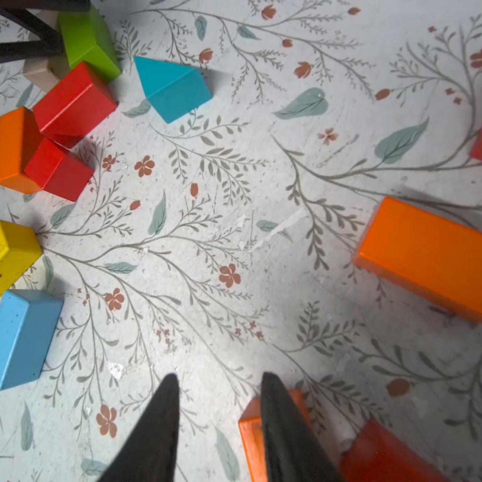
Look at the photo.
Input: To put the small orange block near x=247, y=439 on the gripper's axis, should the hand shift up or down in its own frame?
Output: Go down.
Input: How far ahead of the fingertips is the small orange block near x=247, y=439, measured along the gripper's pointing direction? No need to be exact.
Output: Still 1 centimetre.
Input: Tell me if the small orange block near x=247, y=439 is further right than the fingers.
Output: Yes
